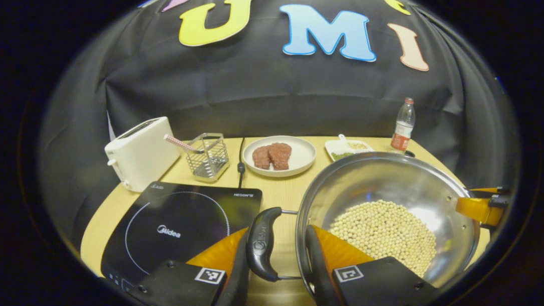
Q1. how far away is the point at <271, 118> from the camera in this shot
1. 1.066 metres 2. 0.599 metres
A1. 2.

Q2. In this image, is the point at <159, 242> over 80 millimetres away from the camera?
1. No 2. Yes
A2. 2.

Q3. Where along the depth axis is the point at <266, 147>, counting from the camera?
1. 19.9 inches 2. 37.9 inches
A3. 1.

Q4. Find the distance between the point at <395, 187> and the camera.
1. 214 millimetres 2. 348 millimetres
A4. 1.

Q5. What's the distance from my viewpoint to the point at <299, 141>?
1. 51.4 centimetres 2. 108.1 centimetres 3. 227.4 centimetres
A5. 1.

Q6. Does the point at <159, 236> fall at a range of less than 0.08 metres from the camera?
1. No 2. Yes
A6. 1.

